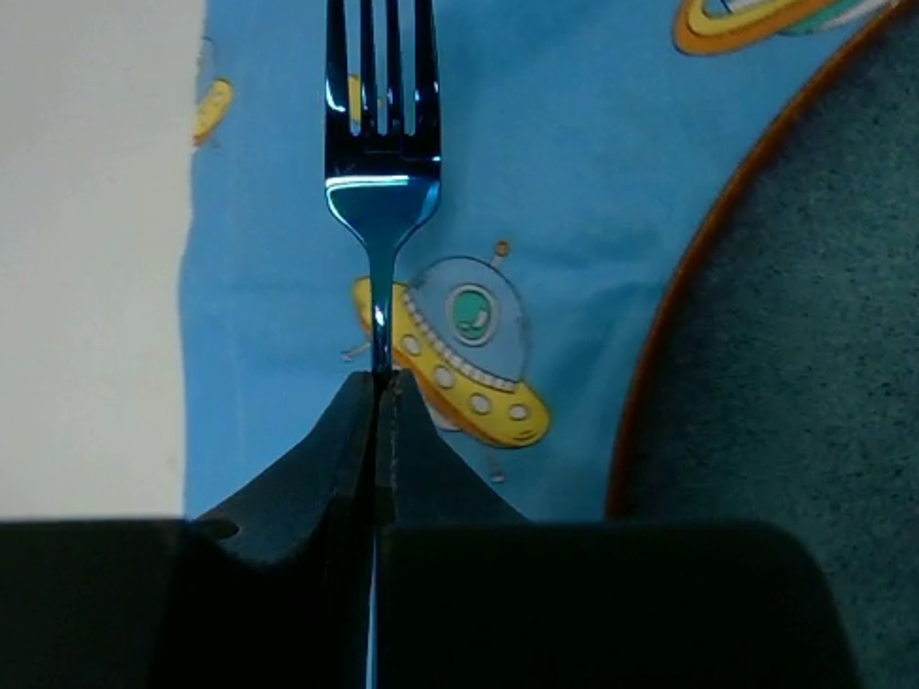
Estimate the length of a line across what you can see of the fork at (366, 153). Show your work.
Real span ≈ 2.3 cm
Opposite edges: (325, 153), (440, 153)
Span in the image = 440 − 325 = 115 px
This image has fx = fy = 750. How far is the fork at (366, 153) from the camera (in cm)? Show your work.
Distance from the camera = focal length × real span ÷ span in the image = 750 × 2.3 ÷ 115 = 15.0 cm
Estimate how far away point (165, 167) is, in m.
0.25
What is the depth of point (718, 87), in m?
0.14
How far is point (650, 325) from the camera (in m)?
0.14
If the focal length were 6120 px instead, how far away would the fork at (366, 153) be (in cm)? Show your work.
Distance from the camera = focal length × real span ÷ span in the image = 6120 × 2.3 ÷ 115 = 122.4 cm
